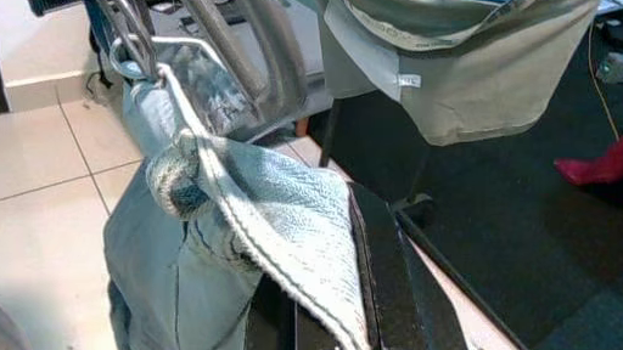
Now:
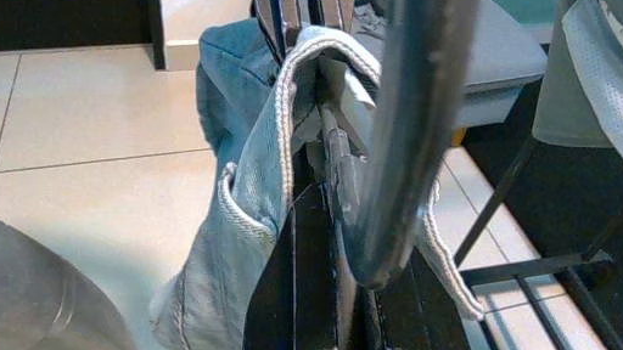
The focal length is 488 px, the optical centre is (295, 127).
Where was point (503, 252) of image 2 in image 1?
hidden
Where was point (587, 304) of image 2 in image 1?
[417, 238]
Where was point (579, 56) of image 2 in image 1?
[342, 36]
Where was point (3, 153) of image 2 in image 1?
out of view
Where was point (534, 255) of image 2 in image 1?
hidden
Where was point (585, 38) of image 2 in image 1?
[343, 22]
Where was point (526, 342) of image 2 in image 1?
hidden
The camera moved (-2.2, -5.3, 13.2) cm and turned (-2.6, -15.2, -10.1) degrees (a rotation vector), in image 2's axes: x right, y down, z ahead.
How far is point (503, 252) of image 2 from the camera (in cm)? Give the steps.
In image 1: hidden, so can't triangulate
Estimated depth: about 107.0 cm
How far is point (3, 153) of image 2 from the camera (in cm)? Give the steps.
In image 1: out of view, so can't triangulate
Estimated depth: about 117.0 cm
